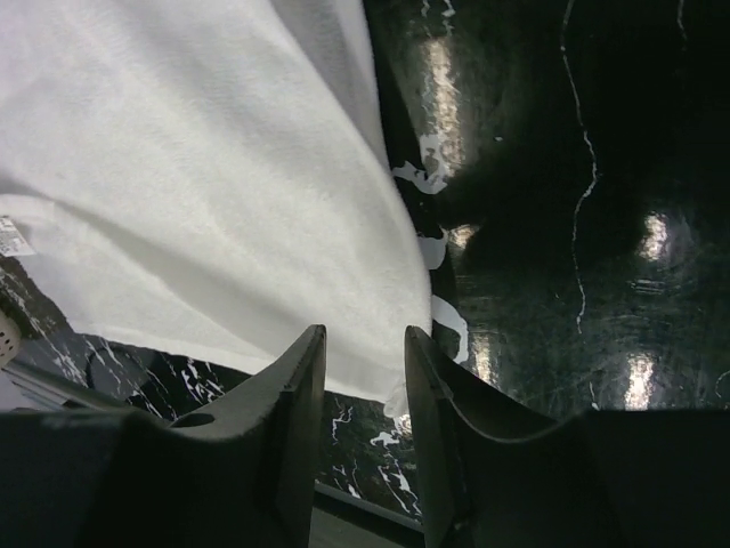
### From the wrist camera view, how far is the white towel @ column 199, row 191 from the fingertips, in cm?
It's 10.6 centimeters.

### How far away along the pointing direction is the small white label @ column 21, row 248 from the gripper fingertips, in cm?
About 15.2 centimeters.

### Side of the small white label @ column 21, row 248 with respect to the end effector: left or right?
It's left for the small white label @ column 21, row 248.

